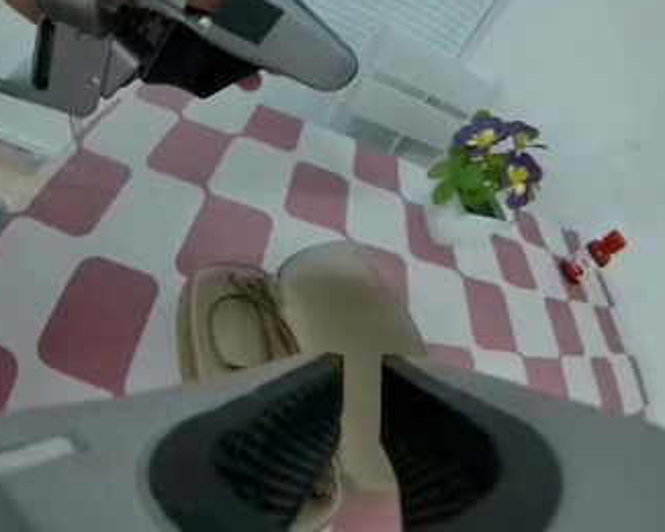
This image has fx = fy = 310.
> How far into the scene is pixel column 389, row 121, counting from the camera?
73.0 cm
> How far into the scene is pixel column 316, row 189, counting from the camera?
31.2 cm
> How far into the scene is pixel column 563, row 70, counting from the camera?
55.7 cm
> How far into the scene is pixel column 473, row 48, counting from the camera?
56.3 cm
> How far into the scene is pixel column 494, row 99, counting from the camera?
64.8 cm
